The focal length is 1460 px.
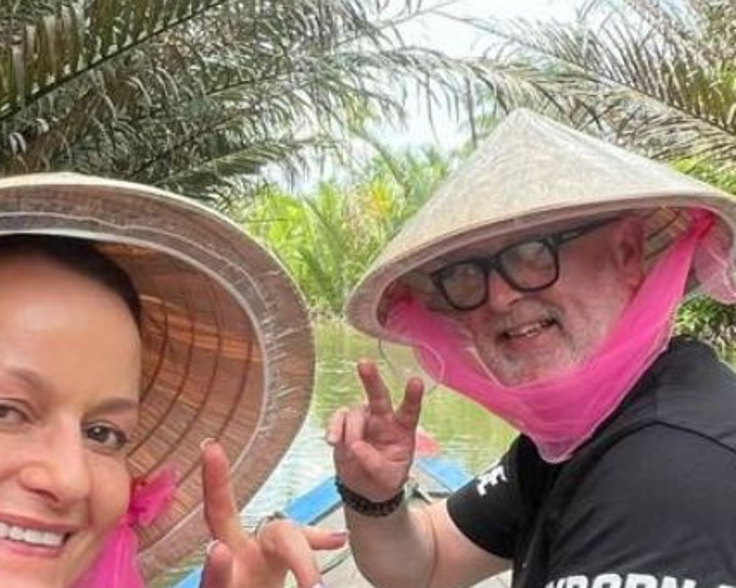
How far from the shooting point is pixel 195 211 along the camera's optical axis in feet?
3.76

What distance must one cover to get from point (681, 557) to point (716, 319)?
18.1 m

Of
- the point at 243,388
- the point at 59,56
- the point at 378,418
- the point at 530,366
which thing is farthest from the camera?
the point at 59,56

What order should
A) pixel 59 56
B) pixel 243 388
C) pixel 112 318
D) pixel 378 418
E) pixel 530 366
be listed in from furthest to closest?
pixel 59 56, pixel 378 418, pixel 530 366, pixel 243 388, pixel 112 318

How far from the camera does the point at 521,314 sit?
5.64 ft

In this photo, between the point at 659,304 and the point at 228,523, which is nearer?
the point at 228,523

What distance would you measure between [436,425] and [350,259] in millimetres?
14871

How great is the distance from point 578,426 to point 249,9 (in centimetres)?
518

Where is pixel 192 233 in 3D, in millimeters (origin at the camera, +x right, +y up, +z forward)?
(-142, 49, 1183)

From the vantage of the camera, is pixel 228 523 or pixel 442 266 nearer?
pixel 228 523

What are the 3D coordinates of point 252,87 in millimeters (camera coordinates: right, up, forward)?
(-577, 1030, 7320)

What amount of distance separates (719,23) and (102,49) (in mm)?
10967

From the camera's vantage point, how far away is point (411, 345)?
77.3 inches

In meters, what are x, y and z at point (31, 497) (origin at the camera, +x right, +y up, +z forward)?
(-0.23, -0.14, 0.99)

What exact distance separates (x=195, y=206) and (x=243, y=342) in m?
0.28

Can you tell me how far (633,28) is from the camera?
12990 millimetres

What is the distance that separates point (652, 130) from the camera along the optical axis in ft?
41.4

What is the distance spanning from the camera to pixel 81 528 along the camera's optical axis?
1028 millimetres

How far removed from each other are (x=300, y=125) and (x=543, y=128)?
6.92 metres

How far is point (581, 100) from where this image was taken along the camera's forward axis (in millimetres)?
12344

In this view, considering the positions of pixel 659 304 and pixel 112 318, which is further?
pixel 659 304

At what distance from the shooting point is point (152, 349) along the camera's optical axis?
1.44 m

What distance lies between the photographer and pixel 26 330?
1012mm
